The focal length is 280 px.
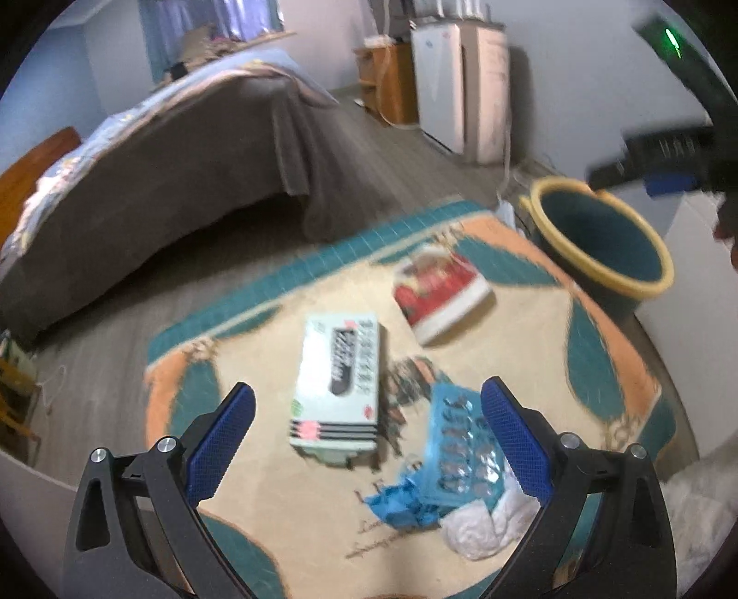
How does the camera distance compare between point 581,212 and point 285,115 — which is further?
point 285,115

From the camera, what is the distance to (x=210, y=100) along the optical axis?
1.534 feet

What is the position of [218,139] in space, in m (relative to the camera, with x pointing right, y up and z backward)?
(-0.368, 0.400, -0.534)

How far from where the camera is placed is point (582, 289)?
0.276 metres

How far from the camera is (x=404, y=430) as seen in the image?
218mm

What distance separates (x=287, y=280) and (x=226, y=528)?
278 millimetres

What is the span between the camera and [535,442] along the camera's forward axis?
6.5 cm

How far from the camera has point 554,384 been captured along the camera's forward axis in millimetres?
210

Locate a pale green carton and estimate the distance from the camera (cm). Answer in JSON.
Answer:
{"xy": [339, 392], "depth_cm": 22.6}

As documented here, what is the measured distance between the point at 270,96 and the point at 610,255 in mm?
780

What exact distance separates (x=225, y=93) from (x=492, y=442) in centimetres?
79.6

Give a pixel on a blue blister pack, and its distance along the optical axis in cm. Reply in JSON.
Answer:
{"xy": [461, 443], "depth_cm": 17.6}

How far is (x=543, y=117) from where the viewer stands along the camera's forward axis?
70.4cm

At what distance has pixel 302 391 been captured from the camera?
0.755 feet

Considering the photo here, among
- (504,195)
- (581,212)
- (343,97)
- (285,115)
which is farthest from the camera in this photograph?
(343,97)

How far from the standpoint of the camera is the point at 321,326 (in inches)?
10.56

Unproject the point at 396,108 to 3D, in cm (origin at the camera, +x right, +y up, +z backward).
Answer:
(15.2, 109.7, -130.9)

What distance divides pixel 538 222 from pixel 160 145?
834mm

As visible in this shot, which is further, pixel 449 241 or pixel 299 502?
pixel 449 241
